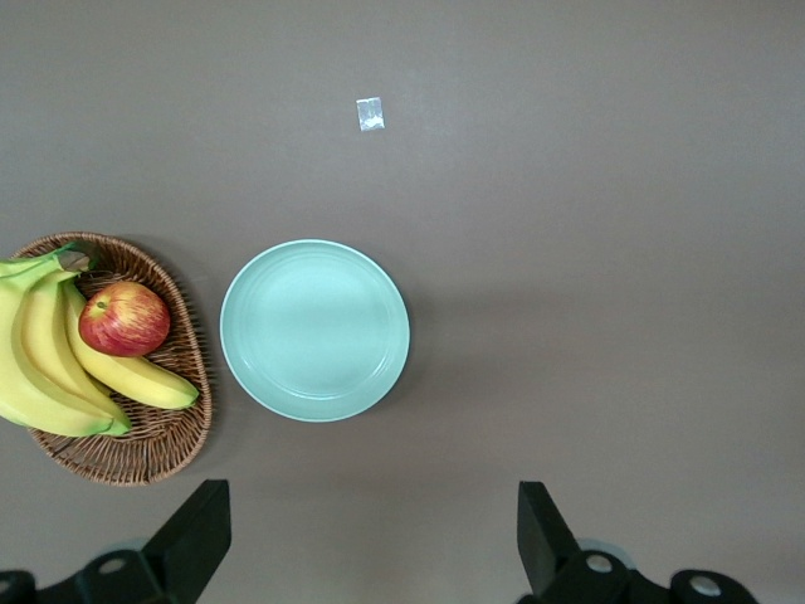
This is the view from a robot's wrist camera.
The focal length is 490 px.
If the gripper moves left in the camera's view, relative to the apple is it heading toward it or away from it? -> Toward it.
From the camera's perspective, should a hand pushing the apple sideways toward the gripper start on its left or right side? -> Left.
